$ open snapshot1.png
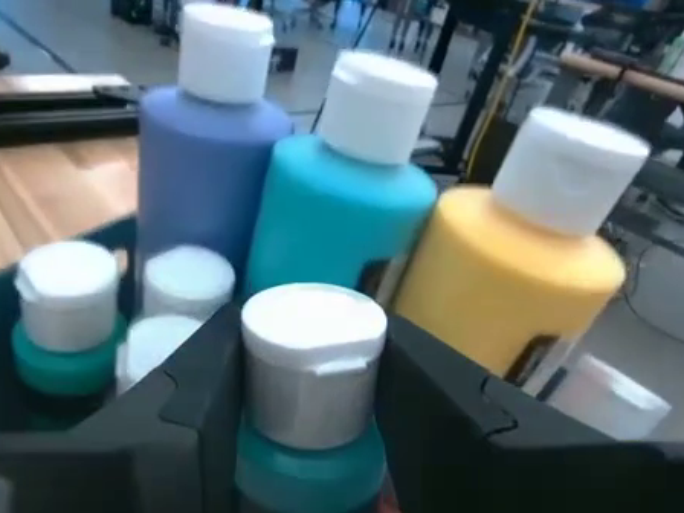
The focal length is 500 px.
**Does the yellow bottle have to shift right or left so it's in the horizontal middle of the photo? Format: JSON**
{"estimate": "left"}

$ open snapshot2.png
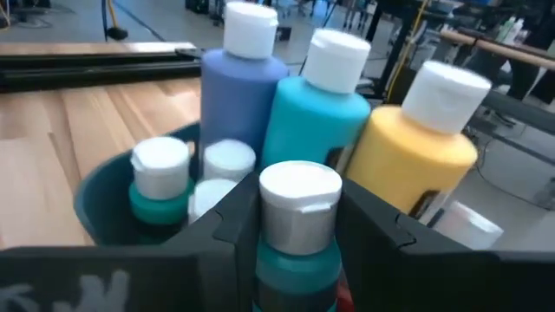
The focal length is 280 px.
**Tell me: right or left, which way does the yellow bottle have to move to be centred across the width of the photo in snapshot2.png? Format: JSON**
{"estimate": "left"}

